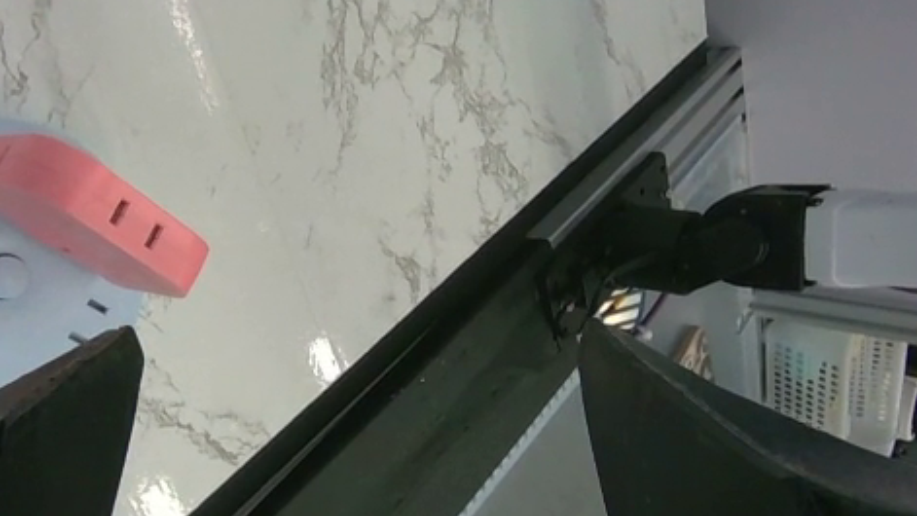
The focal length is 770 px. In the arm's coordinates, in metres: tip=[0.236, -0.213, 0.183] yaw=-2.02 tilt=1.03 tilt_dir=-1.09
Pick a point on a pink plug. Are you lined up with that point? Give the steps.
Pink plug: pixel (39, 184)
Where the gripper would land if lowered vertically: (53, 266)
Error right in the picture ≈ -0.024 m
Error up in the picture ≈ 0.029 m
Picture right, in the arm's axes = (cos(yaw), sin(yaw)) = (cos(-2.02), sin(-2.02)) = (-0.434, -0.901)
Picture up, in the arm's axes = (-sin(yaw), cos(yaw)) = (0.901, -0.434)
Move = error right * picture right + error up * picture up = -0.024 * (-0.434, -0.901) + 0.029 * (0.901, -0.434) = (0.037, 0.009) m
Goal = tip + move = (0.236, -0.213) + (0.037, 0.009) = (0.273, -0.204) m
Distance to move = sqrt(0.037^2 + 0.009^2) = 0.038 m
Lined up (within 0.02 m)? 0.038 >= 0.02, so no
